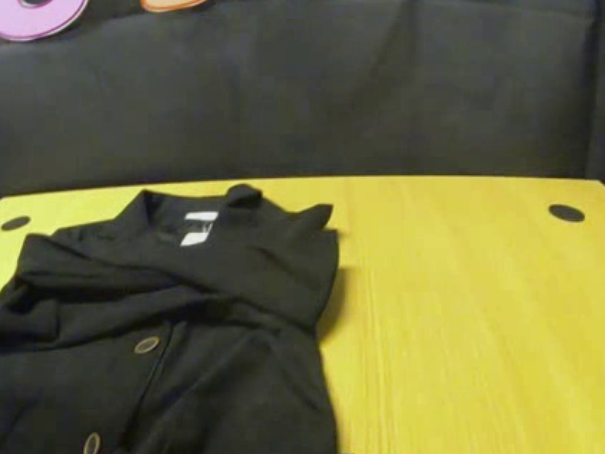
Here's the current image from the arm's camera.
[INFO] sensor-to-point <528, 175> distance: 76.6 centimetres.
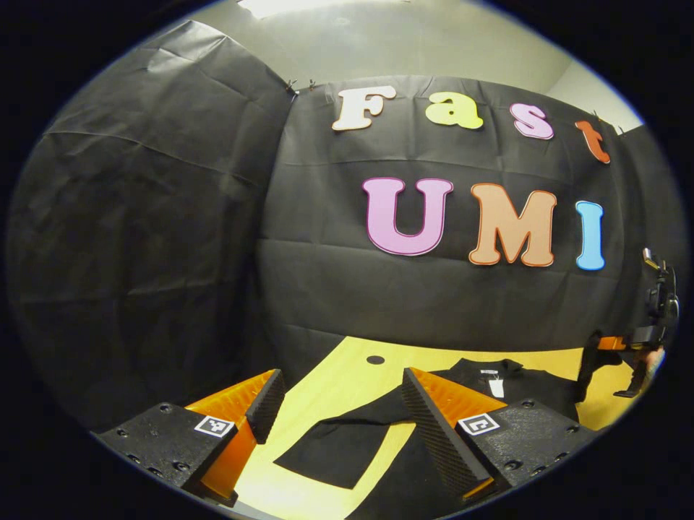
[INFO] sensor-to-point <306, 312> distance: 82.5 centimetres.
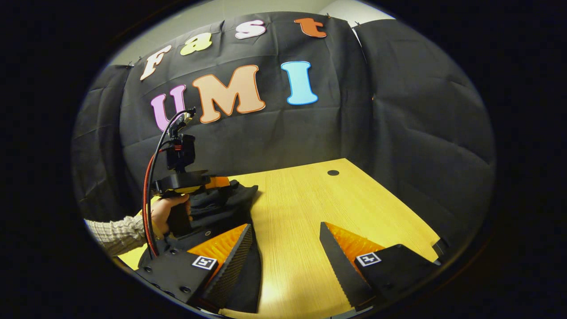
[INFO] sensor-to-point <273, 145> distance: 74.4 centimetres.
